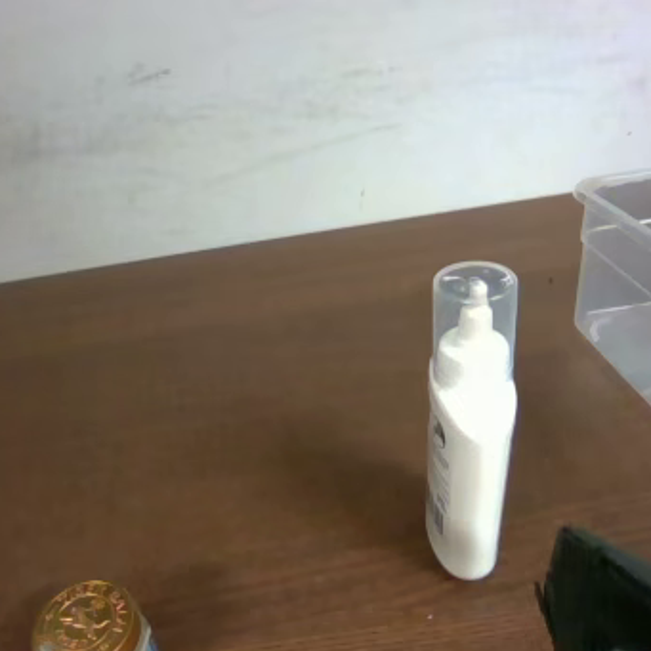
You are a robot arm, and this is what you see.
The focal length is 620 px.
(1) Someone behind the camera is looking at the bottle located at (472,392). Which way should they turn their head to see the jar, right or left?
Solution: left
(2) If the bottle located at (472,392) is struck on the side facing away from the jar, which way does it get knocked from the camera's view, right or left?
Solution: left
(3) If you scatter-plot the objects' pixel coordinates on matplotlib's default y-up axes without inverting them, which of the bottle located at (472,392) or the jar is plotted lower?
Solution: the bottle
